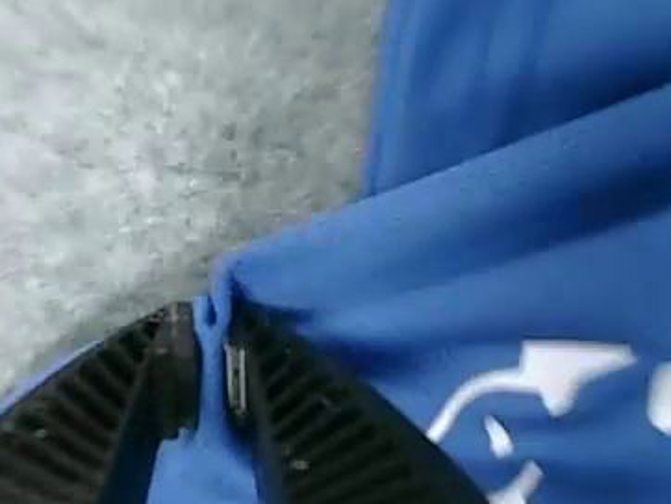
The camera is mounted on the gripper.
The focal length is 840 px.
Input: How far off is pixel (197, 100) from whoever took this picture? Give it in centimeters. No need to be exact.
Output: 12
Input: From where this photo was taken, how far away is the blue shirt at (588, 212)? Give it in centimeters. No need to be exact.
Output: 13
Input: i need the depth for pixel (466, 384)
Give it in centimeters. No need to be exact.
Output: 14
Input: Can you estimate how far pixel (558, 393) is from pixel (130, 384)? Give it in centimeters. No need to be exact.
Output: 7
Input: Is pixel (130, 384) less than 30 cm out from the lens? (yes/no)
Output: yes
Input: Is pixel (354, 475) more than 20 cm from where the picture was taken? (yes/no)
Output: no
